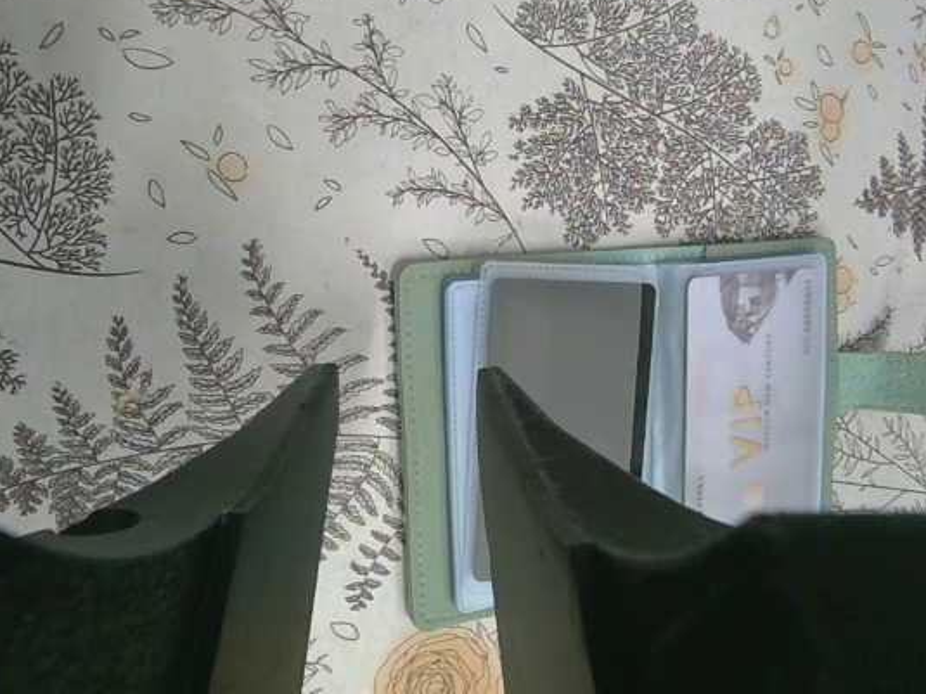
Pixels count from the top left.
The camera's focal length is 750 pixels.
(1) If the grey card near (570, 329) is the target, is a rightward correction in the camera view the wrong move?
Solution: no
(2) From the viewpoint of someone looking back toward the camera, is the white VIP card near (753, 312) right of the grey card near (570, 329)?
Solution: no
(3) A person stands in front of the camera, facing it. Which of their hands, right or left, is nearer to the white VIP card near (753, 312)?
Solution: left
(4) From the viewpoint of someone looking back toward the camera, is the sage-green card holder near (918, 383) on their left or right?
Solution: left
